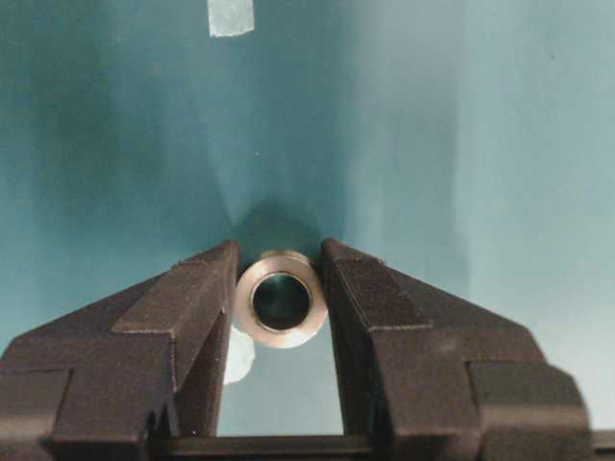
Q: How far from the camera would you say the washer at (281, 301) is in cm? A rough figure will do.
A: 15 cm from the camera.
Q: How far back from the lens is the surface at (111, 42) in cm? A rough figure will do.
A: Looks like 15 cm.
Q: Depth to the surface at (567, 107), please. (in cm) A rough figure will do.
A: It's roughly 15 cm from the lens.
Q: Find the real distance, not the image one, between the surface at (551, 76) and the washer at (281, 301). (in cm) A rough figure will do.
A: They're about 9 cm apart.
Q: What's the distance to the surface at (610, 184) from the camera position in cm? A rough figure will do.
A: The camera is 16 cm from the surface at (610, 184).
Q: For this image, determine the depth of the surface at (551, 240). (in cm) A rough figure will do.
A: 16 cm.
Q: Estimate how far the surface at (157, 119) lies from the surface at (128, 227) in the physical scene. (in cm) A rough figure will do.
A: Roughly 3 cm.
